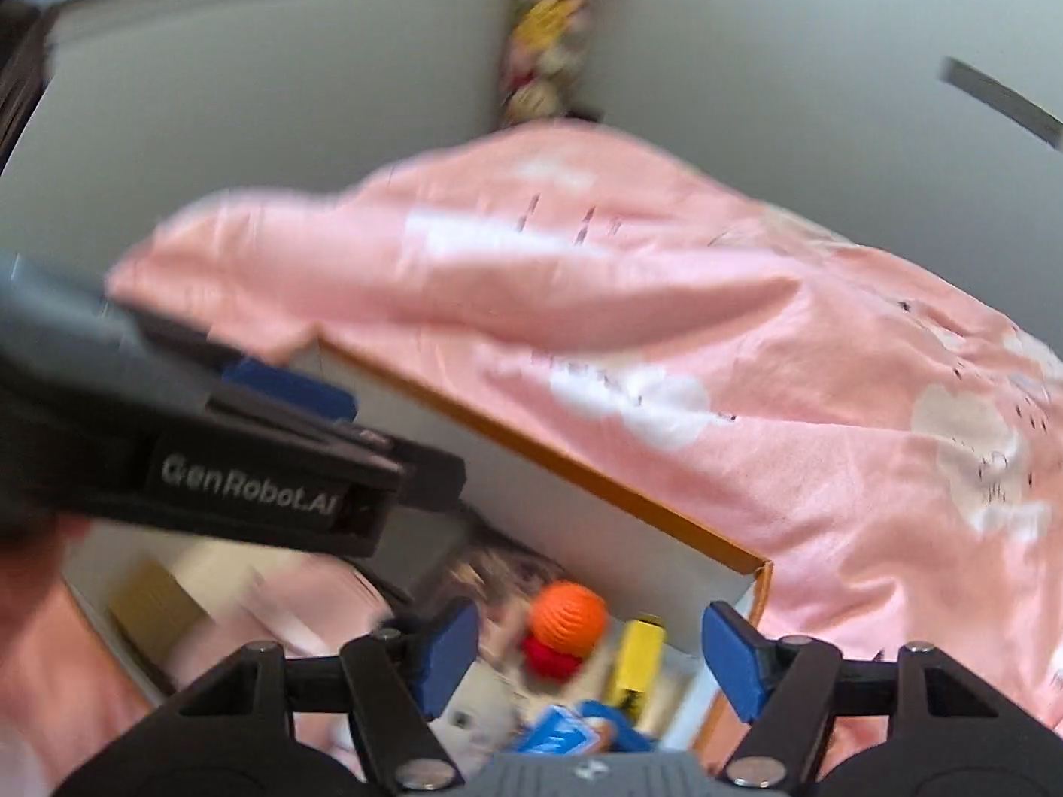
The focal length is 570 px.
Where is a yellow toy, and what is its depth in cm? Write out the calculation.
Location: (640, 657)
Edges: (613, 661), (657, 676)
Apparent size = √((657 - 613)² + (676 - 661)²) = 46 px
True size ≈ 2.4 cm
Distance from the camera = focal length · true size / apparent size = 570 · 2.4 / 46 = 29.7 cm
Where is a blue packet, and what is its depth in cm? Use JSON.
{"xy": [561, 734], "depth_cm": 21.7}
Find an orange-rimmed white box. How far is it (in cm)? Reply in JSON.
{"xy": [572, 474], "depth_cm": 27.9}
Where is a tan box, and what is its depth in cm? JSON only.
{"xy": [147, 598], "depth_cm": 23.5}
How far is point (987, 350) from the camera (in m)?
0.68
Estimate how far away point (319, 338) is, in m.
0.31
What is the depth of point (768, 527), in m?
0.36
